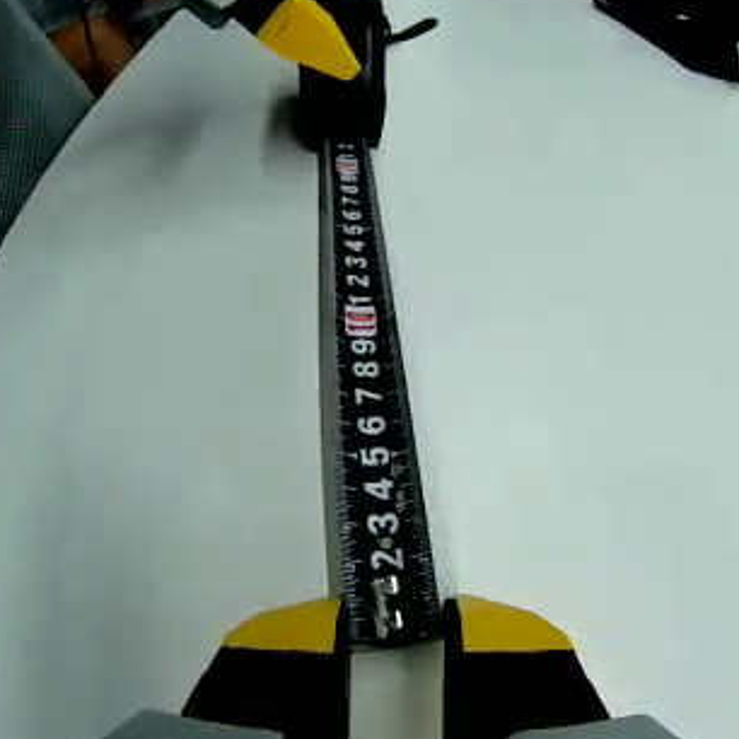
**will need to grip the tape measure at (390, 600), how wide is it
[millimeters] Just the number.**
23

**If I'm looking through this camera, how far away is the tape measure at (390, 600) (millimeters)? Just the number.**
110

